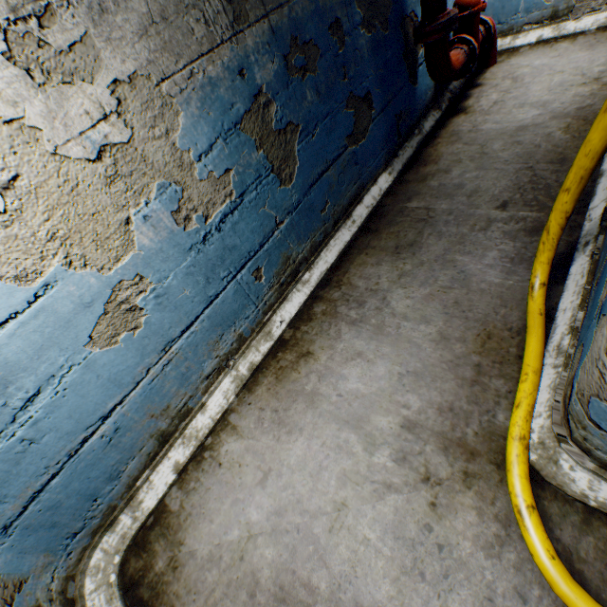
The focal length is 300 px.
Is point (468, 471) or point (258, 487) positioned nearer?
point (468, 471)

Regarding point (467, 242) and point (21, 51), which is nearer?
point (21, 51)

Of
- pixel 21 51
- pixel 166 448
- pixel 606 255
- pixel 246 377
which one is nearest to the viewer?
pixel 21 51

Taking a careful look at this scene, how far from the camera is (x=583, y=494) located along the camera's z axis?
1.16m

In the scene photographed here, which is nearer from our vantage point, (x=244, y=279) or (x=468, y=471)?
(x=468, y=471)

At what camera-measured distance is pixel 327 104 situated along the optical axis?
2.21 m

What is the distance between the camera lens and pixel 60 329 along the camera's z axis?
131 cm

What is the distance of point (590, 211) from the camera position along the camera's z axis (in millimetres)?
1944

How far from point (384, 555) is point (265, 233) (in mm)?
1832

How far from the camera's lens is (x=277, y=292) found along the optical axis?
229 cm

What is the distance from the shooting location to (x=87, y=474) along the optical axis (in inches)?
61.1

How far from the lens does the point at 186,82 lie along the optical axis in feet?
4.76

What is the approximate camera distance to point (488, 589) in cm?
114

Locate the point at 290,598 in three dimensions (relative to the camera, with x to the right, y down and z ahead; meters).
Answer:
(-0.06, 1.30, 1.33)

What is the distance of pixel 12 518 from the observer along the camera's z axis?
1.35 meters

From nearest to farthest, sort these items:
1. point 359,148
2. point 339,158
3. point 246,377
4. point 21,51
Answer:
1. point 21,51
2. point 246,377
3. point 339,158
4. point 359,148

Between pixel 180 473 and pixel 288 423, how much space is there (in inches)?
29.6

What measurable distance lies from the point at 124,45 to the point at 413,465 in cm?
225

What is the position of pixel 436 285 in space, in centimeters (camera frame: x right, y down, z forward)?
(91, -12, 208)

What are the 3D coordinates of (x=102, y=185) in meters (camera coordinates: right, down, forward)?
(-0.86, -0.51, 1.30)

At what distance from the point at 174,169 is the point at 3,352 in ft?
3.47

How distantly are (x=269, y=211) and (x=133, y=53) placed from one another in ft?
3.29

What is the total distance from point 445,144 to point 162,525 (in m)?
3.96
